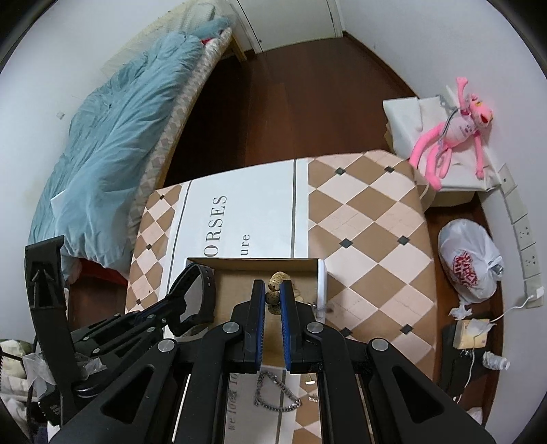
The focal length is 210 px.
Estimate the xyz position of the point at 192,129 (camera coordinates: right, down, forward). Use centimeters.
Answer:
(-57.4, -75.3, 133.2)

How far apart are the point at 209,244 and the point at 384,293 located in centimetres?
28.3

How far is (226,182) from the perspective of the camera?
1.274ft

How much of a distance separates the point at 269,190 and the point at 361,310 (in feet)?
0.773

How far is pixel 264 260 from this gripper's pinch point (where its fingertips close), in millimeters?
109

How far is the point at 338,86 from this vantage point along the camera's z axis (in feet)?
3.463

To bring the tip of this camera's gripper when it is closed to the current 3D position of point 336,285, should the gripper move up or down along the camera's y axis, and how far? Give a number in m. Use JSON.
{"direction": "down", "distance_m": 0.034}

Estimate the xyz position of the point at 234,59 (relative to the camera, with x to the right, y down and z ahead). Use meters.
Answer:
(-0.393, -1.821, 1.640)

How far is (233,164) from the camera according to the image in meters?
1.052

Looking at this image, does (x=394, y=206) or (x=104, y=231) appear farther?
(x=104, y=231)

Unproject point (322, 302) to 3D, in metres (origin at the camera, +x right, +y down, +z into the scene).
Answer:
(0.051, 0.070, 0.197)

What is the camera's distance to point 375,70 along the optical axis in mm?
1030

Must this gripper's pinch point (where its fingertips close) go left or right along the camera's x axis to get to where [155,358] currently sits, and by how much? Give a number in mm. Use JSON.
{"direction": "left", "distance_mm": 40}

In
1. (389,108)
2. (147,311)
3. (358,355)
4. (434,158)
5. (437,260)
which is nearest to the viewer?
(358,355)

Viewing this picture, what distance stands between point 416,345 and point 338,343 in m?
0.236

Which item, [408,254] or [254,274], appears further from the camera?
[254,274]

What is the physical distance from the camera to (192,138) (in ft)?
4.218

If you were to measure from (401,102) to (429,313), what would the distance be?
789 mm

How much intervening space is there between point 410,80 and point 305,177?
1.107 meters

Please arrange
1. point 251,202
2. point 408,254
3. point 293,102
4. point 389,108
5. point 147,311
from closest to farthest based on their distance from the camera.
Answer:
point 147,311, point 408,254, point 251,202, point 389,108, point 293,102

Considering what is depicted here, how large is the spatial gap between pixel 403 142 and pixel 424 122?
6.00 inches

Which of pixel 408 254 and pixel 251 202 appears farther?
pixel 251 202

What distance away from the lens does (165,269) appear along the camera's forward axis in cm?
36.4

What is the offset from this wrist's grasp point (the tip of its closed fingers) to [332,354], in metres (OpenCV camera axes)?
(0.019, 0.004, -0.070)

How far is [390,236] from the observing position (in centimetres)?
25.9

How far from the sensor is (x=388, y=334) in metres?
0.216

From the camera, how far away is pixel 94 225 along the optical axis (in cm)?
36.0
